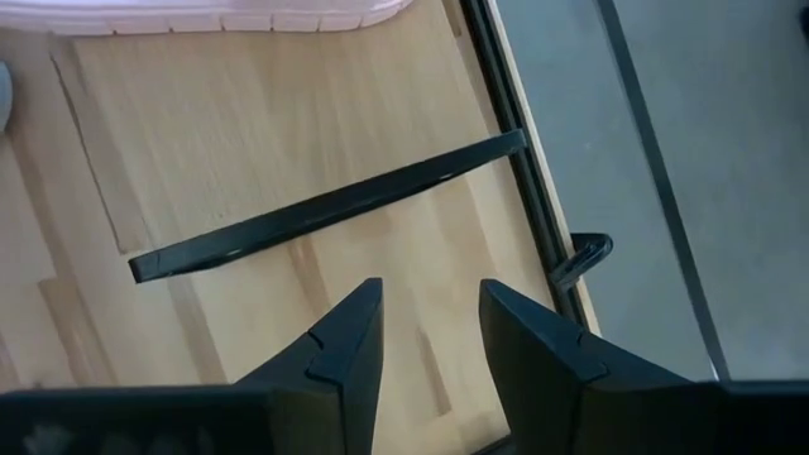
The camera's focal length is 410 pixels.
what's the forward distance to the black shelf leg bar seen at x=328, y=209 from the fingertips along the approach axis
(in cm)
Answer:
9.3 centimeters
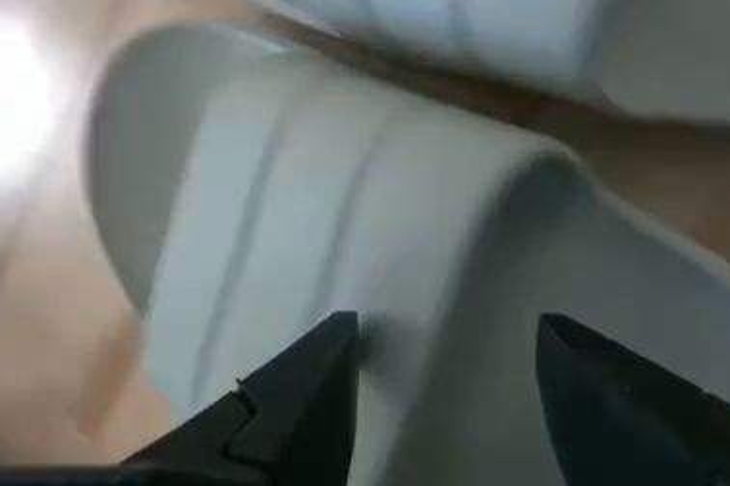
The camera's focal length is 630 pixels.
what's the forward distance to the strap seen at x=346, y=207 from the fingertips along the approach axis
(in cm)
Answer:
1.7 centimeters
